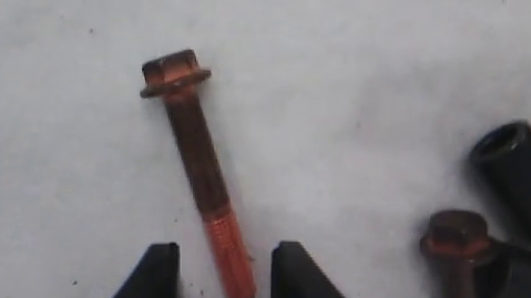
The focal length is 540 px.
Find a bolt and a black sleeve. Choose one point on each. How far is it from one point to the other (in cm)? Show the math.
Bolt: at (196, 171), depth ~ 16.3 cm
Black sleeve: at (522, 175), depth ~ 15.7 cm
Gap in the image plane ~ 9.4 cm
Depth gap = 16.3 - 15.7 = 0.6 cm
Total distance = sqrt(gap in the image plane**2 + depth gap**2) = sqrt(9.4**2 + 0.6**2) = 9.4 cm
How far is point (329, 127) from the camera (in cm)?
17.2
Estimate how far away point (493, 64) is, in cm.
16.8
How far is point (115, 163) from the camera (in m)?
0.17
